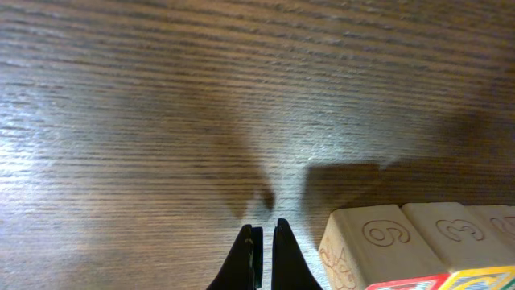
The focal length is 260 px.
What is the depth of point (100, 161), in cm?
7.6
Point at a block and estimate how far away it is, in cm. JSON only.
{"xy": [378, 256], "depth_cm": 8.3}
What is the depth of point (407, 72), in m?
0.07
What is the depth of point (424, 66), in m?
0.07
